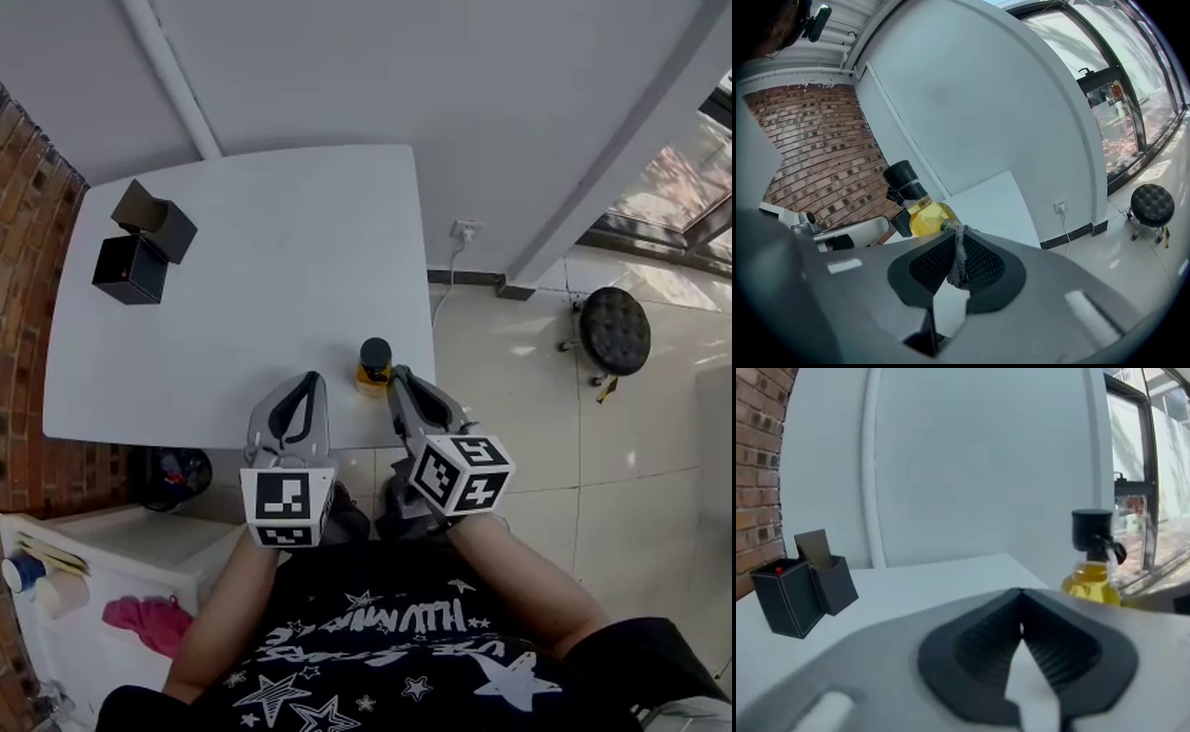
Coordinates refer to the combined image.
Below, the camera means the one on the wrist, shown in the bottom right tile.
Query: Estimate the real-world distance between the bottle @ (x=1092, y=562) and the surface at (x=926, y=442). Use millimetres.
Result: 568 millimetres
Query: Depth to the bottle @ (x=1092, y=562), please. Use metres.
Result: 0.117 metres
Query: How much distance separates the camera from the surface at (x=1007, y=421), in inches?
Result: 19.3 inches
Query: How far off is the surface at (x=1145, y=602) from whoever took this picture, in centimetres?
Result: 10.1 centimetres
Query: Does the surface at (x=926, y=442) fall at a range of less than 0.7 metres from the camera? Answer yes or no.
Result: yes
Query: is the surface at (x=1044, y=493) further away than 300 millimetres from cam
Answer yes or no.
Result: yes
